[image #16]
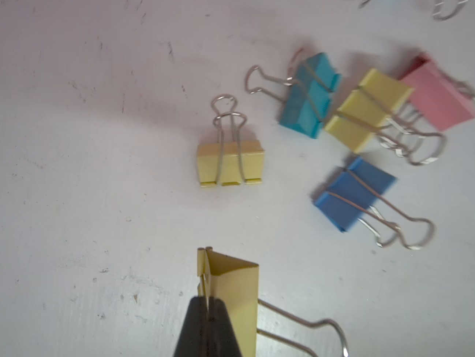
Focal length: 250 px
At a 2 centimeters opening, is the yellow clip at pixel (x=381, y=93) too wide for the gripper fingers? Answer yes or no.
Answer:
Yes.
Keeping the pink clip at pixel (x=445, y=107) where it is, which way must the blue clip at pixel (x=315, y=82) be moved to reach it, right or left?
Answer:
Right.
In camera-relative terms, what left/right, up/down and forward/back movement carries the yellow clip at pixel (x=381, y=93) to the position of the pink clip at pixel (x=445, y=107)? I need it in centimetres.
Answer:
Right by 5.3 centimeters, then down by 0.7 centimeters, then forward by 0.8 centimeters.
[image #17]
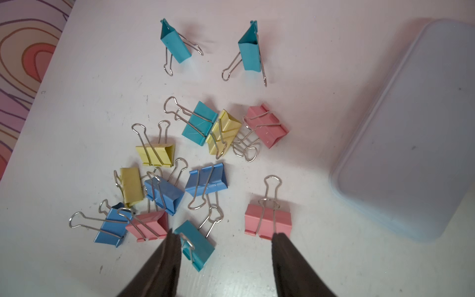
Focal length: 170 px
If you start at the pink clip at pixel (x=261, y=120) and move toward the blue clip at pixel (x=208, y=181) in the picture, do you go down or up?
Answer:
Down.
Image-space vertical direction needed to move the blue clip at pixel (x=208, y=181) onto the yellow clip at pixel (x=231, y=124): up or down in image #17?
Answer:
Up.
